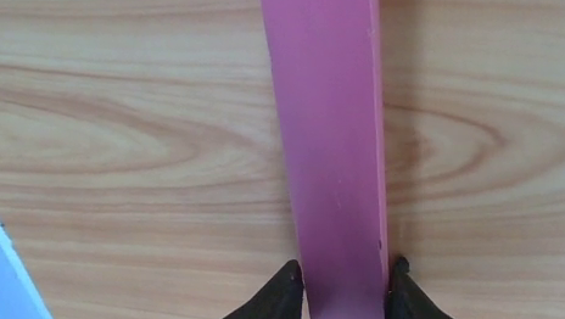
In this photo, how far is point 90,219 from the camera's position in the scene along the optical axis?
0.172 meters

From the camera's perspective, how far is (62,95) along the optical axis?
150 millimetres

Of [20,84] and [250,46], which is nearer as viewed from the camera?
[250,46]

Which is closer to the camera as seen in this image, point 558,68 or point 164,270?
point 558,68

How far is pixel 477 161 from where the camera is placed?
121mm

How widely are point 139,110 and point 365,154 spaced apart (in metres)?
0.064

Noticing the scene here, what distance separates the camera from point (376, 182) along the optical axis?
0.117 meters

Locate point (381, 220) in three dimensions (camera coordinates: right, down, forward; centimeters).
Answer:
(2.4, 1.5, 12.4)

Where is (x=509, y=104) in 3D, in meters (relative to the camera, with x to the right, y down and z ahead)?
(0.050, -0.012, 0.112)

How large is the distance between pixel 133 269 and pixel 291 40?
0.106 meters

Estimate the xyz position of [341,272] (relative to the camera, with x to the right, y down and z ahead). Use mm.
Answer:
(15, 29, 131)

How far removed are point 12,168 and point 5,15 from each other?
50mm

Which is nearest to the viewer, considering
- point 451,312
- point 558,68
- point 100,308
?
point 558,68

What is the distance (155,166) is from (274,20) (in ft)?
0.207

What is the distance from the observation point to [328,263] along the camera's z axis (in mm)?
131

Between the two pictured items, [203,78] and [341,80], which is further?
[203,78]

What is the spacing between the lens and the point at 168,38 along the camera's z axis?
13.1cm

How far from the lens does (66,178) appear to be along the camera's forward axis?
0.166m

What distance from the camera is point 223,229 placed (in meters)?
0.157

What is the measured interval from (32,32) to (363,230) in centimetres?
9.6

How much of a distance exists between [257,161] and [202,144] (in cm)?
1.5

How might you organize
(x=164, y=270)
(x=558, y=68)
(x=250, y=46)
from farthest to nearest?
(x=164, y=270), (x=250, y=46), (x=558, y=68)

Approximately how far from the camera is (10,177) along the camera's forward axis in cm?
17.3
